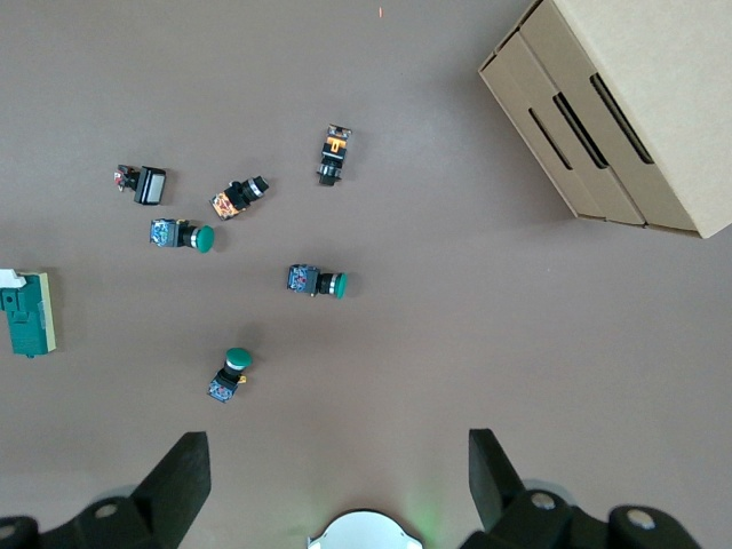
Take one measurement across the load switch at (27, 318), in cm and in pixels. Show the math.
Actual span ≈ 12.7 cm
Edges: (21, 272), (32, 357)
Apparent span = √((32 − 21)² + (357 − 272)²) = 86 px
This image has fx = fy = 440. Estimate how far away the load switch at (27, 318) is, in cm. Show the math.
Depth = focal length × actual span / apparent span = 440 × 12.7 / 86 = 65.0 cm
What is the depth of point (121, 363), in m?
0.673
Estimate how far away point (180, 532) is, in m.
0.127
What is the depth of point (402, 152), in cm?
60.1
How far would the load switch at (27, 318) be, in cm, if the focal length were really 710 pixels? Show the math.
Depth = focal length × actual span / apparent span = 710 × 12.7 / 86 = 104.8 cm
